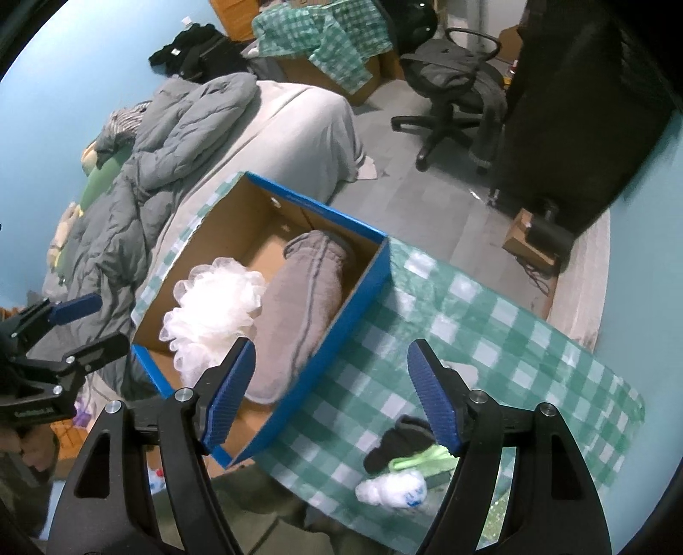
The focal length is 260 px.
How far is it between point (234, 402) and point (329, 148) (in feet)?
3.703

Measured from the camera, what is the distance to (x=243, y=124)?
3.151 feet

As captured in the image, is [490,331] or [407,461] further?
[490,331]

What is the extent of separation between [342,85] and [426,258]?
1373mm

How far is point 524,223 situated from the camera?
34.99 inches

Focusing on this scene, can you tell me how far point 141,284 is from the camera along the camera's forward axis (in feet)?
2.656

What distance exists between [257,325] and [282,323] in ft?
0.120

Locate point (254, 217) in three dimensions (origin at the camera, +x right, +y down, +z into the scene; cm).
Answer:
(-12.1, -9.5, 39.8)

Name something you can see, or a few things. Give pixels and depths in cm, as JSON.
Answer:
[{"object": "green-and-white checked cloth", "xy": [491, 333], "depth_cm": 29.9}, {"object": "white crumpled bag", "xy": [392, 491], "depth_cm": 21.3}]

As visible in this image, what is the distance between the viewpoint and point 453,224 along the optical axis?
109.3 centimetres

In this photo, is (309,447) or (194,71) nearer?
(309,447)

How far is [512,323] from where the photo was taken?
294mm

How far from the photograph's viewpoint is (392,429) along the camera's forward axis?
0.884 feet

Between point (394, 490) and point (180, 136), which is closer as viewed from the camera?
point (394, 490)

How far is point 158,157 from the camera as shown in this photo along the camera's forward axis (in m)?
0.774

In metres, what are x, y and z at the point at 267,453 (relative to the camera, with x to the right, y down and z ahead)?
(-0.092, 0.255, 0.312)

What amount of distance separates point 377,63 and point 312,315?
1940mm

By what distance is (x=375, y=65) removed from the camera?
138.1 cm
